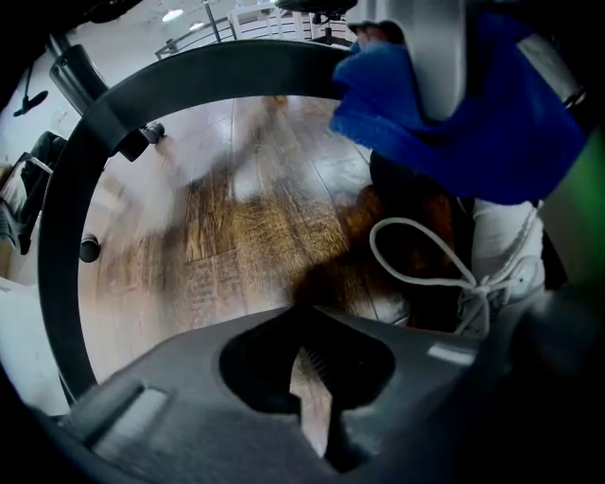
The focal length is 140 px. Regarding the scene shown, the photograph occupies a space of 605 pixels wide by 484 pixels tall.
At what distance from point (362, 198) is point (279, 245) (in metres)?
0.10

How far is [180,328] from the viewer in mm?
105

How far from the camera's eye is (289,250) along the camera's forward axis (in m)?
0.12

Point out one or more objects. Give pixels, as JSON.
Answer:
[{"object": "cloth", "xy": [492, 142]}]

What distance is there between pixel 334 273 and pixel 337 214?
5.6 centimetres

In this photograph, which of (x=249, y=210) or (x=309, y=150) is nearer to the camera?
(x=249, y=210)

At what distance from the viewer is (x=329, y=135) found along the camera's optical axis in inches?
6.99

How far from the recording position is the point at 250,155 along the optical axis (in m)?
0.18

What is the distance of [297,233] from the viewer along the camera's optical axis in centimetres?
12.9

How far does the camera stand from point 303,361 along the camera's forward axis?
3.60 inches

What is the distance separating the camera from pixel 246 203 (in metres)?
0.15

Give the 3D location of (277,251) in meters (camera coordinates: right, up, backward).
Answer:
(-0.020, -0.013, -0.125)

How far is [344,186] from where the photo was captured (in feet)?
0.47

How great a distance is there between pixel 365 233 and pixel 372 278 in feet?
0.13

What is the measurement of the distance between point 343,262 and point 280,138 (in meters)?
0.19

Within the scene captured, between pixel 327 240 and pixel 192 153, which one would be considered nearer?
pixel 327 240

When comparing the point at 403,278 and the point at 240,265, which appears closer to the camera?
the point at 403,278

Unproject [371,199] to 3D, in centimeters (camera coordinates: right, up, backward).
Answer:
(7.2, 3.9, -13.4)
